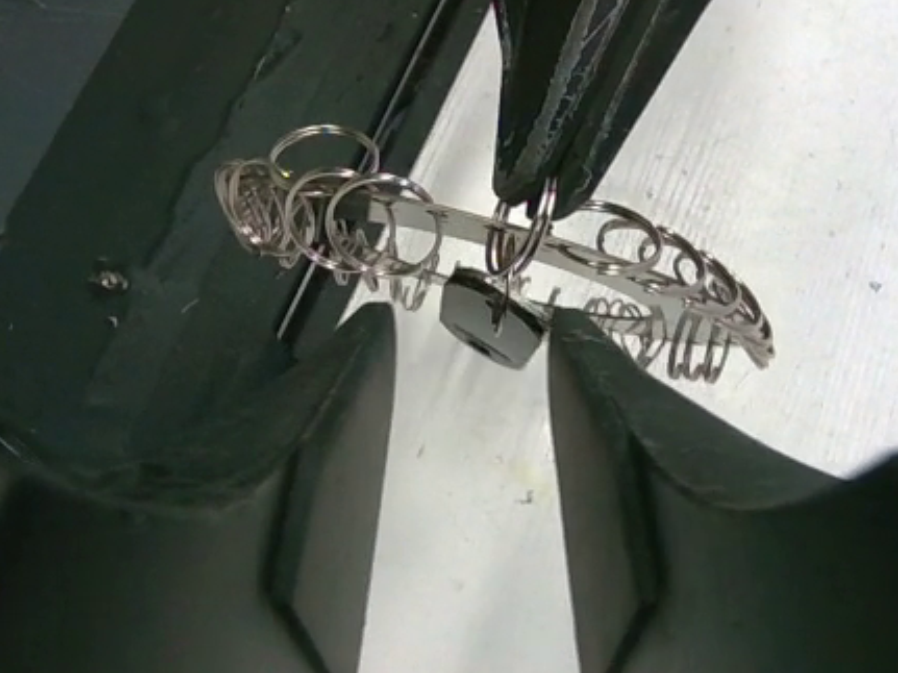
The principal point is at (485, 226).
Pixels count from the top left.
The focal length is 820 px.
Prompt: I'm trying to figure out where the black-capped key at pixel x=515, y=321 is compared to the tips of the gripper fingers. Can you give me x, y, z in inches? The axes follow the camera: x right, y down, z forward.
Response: (0.3, 0.0, 0.1)

